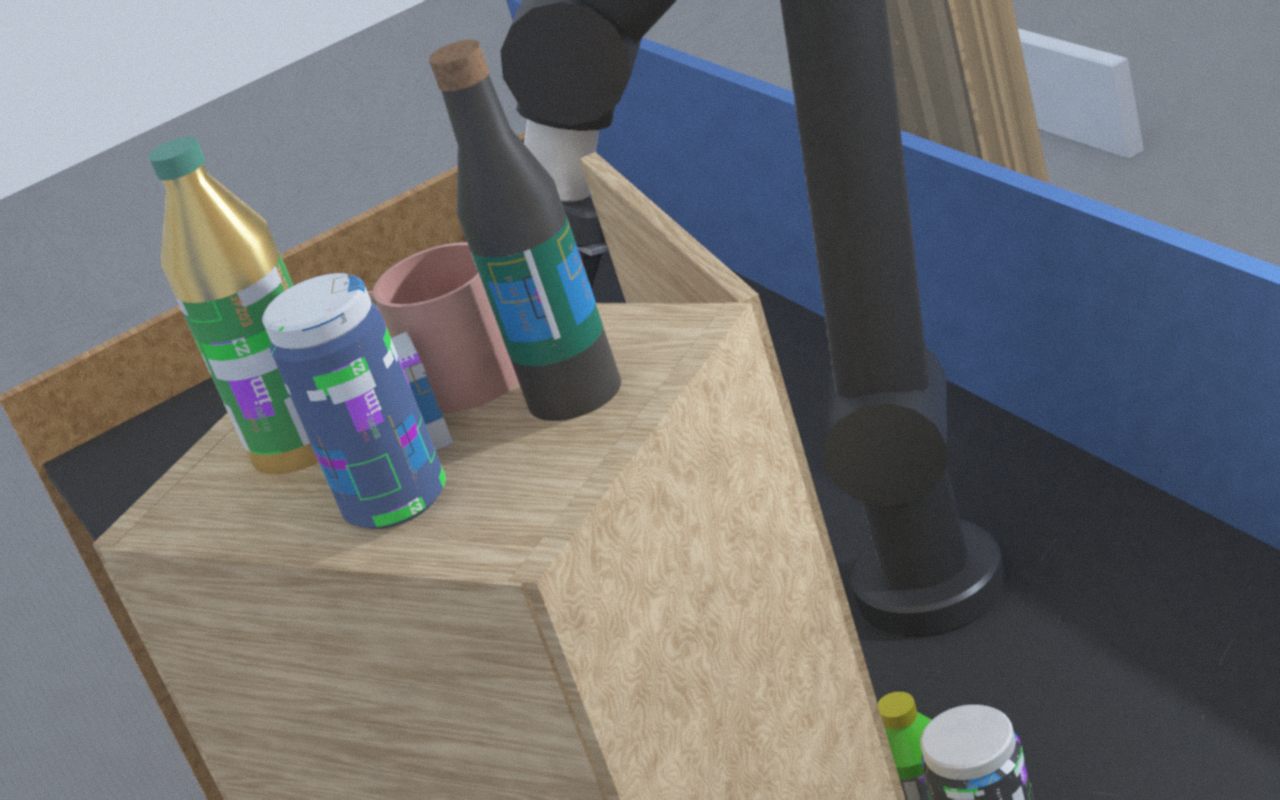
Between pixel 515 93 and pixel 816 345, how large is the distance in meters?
0.784

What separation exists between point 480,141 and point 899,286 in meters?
0.674

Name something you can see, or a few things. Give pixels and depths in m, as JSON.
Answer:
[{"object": "jar", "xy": [974, 756], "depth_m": 1.532}, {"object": "bottle", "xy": [230, 302], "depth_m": 1.218}]

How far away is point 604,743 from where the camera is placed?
1161 millimetres

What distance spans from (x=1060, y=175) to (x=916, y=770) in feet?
8.463

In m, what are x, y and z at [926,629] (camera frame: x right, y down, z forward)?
(0.265, 0.212, 1.898)

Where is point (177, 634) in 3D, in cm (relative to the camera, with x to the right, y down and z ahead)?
(-28.8, 14.6, 128.1)

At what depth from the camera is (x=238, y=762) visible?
1.336 m

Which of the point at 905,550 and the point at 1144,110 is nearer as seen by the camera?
the point at 905,550

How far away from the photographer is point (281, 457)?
1.273m

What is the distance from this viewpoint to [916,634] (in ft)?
6.247

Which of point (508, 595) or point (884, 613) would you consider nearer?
point (508, 595)

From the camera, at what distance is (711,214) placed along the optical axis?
2.609 meters

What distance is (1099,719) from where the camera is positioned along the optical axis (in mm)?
1748

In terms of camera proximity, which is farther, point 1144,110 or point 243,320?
point 1144,110

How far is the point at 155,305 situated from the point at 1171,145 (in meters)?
2.300

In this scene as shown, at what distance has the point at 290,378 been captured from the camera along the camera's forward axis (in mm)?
1141

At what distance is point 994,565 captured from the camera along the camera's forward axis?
1.912m
